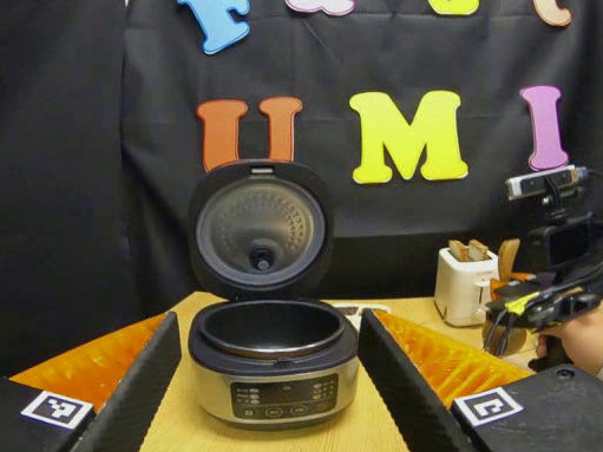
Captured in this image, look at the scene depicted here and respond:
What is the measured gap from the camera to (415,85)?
3.122 feet

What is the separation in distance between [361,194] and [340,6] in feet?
2.11

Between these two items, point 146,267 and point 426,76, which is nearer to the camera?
point 426,76

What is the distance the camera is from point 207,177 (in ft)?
1.62

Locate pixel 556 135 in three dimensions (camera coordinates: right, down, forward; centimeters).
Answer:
(75.1, -25.5, 88.8)

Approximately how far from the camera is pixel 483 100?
36.56 inches

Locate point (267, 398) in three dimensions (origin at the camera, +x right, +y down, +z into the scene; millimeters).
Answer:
(-34, 225, 386)

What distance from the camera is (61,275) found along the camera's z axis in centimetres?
85.9

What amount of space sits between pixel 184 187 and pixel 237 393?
2.646 ft

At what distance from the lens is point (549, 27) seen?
0.84 metres

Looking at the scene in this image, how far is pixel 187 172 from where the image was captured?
3.464 ft

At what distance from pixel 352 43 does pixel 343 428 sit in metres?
1.05

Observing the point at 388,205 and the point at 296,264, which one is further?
the point at 388,205

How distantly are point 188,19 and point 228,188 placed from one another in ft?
2.87

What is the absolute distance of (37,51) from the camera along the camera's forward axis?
2.285 ft

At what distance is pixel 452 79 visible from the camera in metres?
0.94

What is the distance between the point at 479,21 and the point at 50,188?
1351 millimetres

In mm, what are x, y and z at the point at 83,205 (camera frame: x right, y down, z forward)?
(-598, -39, 916)

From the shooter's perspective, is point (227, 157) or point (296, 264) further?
point (227, 157)

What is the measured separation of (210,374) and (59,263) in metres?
0.71

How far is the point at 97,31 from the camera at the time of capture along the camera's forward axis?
861 millimetres
